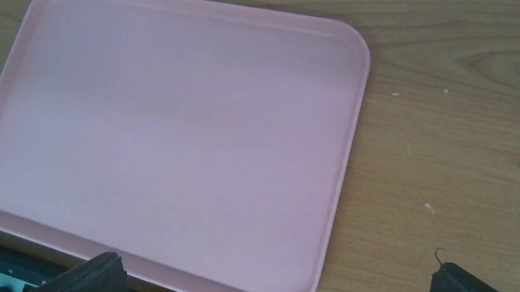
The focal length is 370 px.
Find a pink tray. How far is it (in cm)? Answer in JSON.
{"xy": [171, 132], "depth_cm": 29.1}
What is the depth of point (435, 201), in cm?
25.0
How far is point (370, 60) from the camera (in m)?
0.267
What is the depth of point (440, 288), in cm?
9.6
